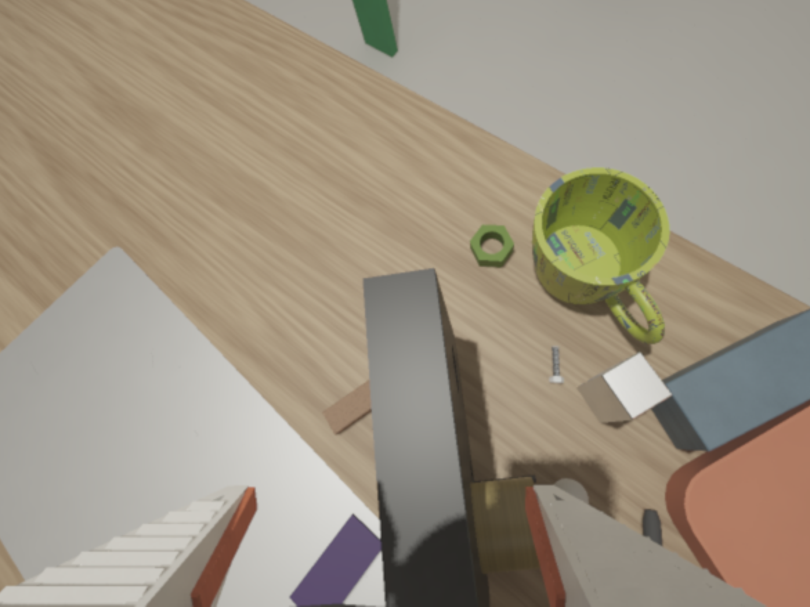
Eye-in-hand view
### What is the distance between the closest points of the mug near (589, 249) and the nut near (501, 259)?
approximately 16 millimeters

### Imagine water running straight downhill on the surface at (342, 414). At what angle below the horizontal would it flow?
approximately 0°

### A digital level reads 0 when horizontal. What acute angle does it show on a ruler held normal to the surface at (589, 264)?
approximately 90°

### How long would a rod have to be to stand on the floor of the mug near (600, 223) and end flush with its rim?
approximately 71 millimeters

